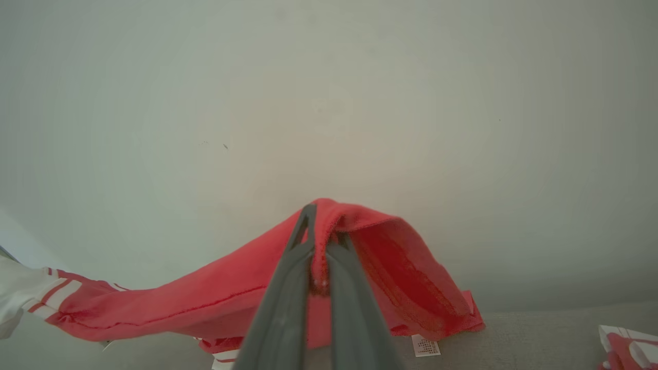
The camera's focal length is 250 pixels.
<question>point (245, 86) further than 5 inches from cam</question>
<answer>Yes.</answer>
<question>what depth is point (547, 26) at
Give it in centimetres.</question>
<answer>21.0 centimetres.</answer>
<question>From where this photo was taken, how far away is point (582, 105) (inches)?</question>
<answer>9.3 inches.</answer>
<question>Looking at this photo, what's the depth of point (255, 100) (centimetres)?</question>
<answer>29.8 centimetres.</answer>
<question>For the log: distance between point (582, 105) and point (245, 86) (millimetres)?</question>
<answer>347 millimetres.</answer>
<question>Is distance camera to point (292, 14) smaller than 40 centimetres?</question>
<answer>Yes.</answer>
